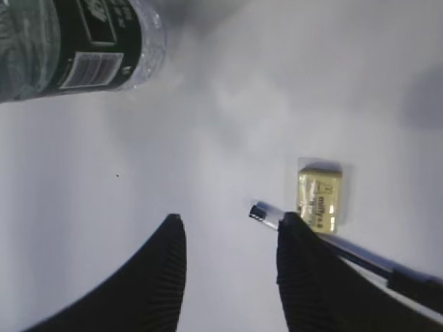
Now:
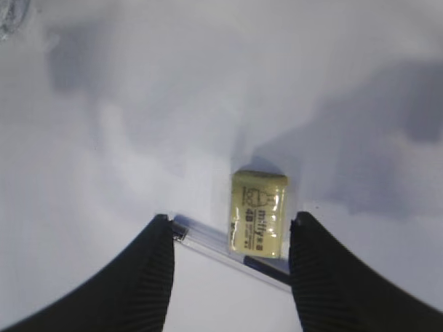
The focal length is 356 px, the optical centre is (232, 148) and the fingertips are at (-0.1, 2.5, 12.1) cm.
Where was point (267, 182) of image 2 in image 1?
[325, 176]
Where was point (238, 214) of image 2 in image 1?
[304, 200]
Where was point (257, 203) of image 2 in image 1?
[318, 191]
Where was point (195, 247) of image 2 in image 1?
[273, 226]
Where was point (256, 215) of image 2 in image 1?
[316, 200]
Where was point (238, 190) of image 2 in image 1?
[304, 182]
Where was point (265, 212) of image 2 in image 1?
[324, 198]
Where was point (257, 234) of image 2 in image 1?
[318, 215]
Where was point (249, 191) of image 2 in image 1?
[312, 182]
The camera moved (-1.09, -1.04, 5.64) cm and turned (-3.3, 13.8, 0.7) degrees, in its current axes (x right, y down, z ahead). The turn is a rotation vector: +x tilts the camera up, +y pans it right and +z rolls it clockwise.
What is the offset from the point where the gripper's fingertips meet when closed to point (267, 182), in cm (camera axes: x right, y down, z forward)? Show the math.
In image 1: (325, 176)
Lens distortion: small
Without the rotation = (325, 176) rotated by (3.3, -13.8, -0.7) degrees = (237, 154)
Parallax in x = 237 - 267 = -30 px
Pixels from centre = 237 - 232 = 5 px
Depth = (focal length · move right - pixels from centre · move ahead) / parallax = (356 · (-1.09) - 5 · 5.64) / (-30) = (-388.04 - 28.2) / (-30) = -416.24 / (-30) = 13.9 cm
Right of the camera = (x - centre x) · depth / focal length = (267 - 232) · 13.9 / 356 = 1.4 cm
Down from the camera = (y - centre y) · depth / focal length = (182 - 148) · 13.9 / 356 = 1.3 cm
Offset = (right, down, depth) - fingertips = (1.4, 1.3, 13.9) - (-0.1, 2.5, 12.1) = (1.5, -1.2, 1.8) cm
Between the fingers? no
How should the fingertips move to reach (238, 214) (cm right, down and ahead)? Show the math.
In image 1: (304, 200)
Lens distortion: small
Without the rotation = (304, 200) rotated by (3.3, -13.8, -0.7) degrees = (218, 178)
Parallax in y = 178 - 214 = -36 px
Pixels from centre = 178 - 148 = 30 px
Depth = (focal length · move down - pixels from centre · move ahead) / parallax = (356 · (-1.04) - 30 · 5.64) / (-36) = (-370.24 - 169.2) / (-36) = -539.44 / (-36) = 15.0 cm
Right of the camera = (x - centre x) · depth / focal length = (238 - 232) · 15.0 / 356 = 0.3 cm
Down from the camera = (y - centre y) · depth / focal length = (214 - 148) · 15.0 / 356 = 2.8 cm
Offset = (right, down, depth) - fingertips = (0.3, 2.8, 15.0) - (-0.1, 2.5, 12.1) = (0.4, 0.3, 2.9) cm
Between the fingers? no
